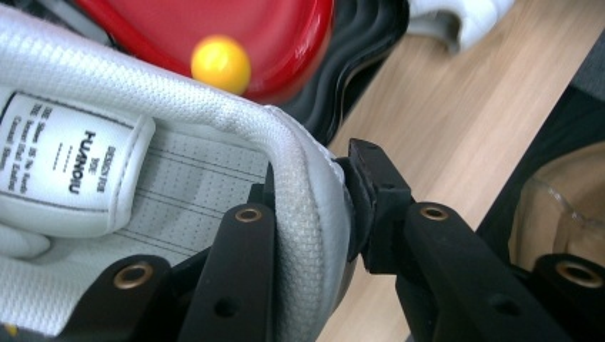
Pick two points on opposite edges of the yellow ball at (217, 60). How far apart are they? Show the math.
Real span ≈ 3.0 cm
Opposite edges: (193, 52), (251, 72)
Span in pixels = √((251 - 193)² + (72 - 52)²) = 61 px
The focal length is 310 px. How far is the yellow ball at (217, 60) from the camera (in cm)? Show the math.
Depth = focal length × real span / span in pixels = 310 × 3.0 / 61 = 15.2 cm
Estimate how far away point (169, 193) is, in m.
0.15
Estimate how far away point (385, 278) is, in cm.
46.2
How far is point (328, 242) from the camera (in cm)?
7.8
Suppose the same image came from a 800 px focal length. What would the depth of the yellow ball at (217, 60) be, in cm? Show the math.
Depth = focal length × real span / span in pixels = 800 × 3.0 / 61 = 39.3 cm
